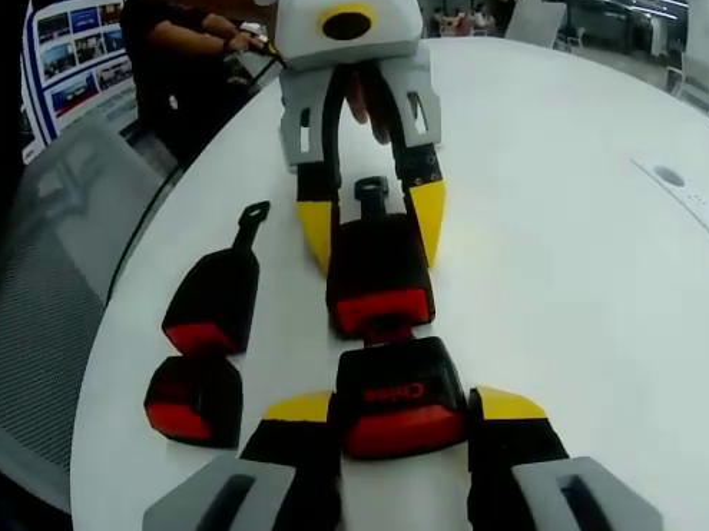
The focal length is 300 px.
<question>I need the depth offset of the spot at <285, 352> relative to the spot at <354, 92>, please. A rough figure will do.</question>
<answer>around -3 centimeters</answer>
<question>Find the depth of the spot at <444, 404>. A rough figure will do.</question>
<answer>around 9 centimeters</answer>
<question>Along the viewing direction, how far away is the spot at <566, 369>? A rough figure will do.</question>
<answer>around 11 centimeters</answer>
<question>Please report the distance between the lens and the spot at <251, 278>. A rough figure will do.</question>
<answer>around 19 centimeters</answer>
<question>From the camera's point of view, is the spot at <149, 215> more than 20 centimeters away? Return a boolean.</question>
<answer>true</answer>
